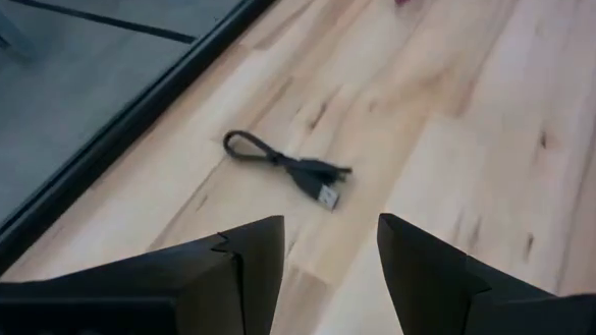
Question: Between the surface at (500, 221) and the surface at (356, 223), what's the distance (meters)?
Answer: A string stretched from the surface at (500, 221) to the surface at (356, 223) would measure 0.085 m.

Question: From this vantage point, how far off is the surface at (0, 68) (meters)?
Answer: Relative to the camera, the surface at (0, 68) sits at a depth of 2.441 m.

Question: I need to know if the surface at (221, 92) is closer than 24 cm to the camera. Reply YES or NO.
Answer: NO

